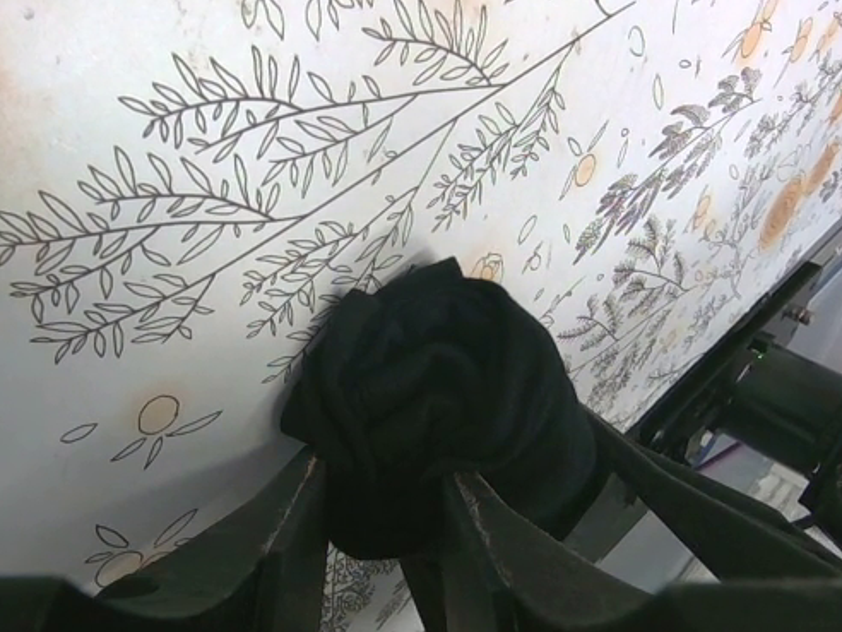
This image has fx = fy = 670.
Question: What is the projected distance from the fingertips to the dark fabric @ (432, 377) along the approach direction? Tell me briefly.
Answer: Around 0.9 centimetres to go.

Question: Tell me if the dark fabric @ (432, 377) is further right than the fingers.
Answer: Yes.

